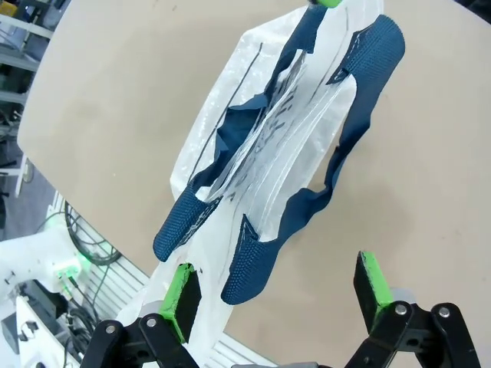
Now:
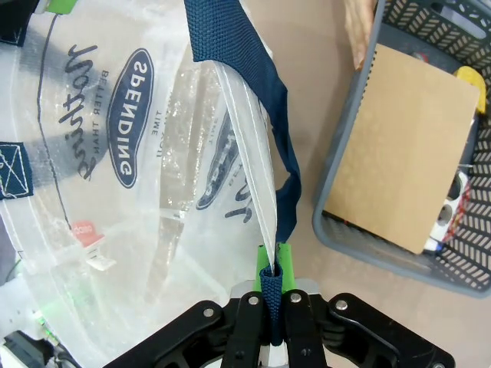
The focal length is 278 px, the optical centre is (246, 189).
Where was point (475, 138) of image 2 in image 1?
out of view
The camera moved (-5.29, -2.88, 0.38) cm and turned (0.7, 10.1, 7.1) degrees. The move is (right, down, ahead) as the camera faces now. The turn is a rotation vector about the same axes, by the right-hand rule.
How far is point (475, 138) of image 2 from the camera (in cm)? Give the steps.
In image 1: out of view, so can't triangulate
Estimated depth ≈ 29.7 cm
